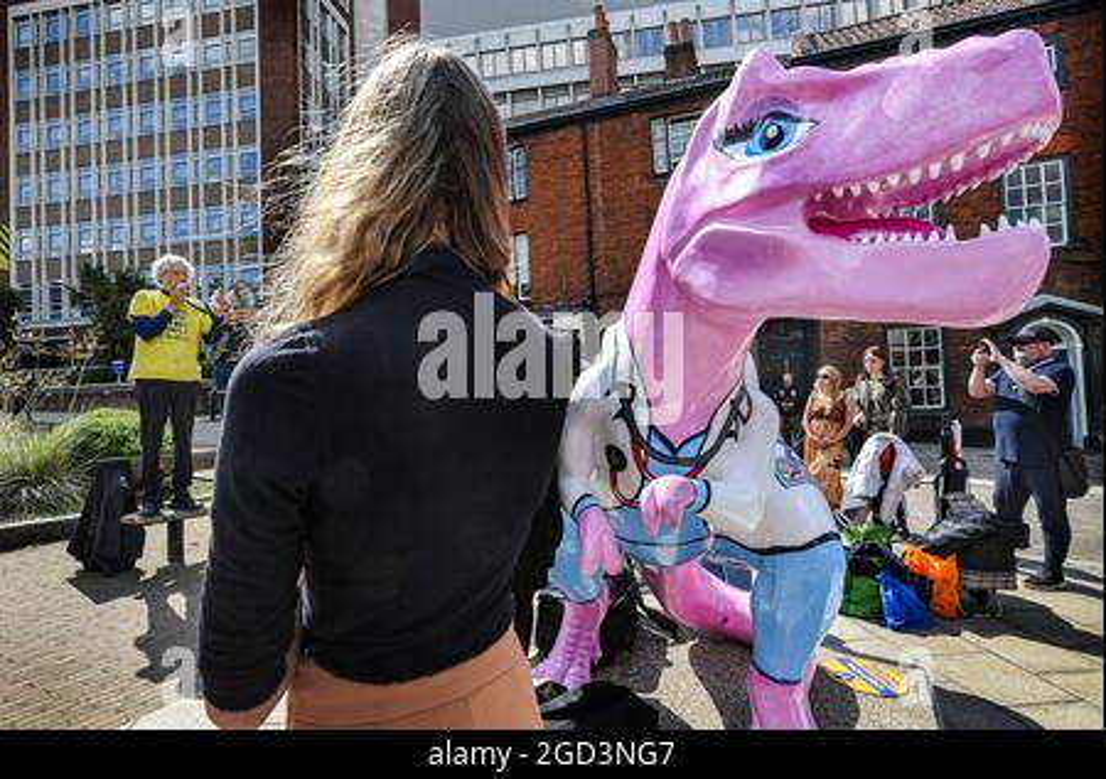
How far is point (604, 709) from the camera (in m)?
1.515
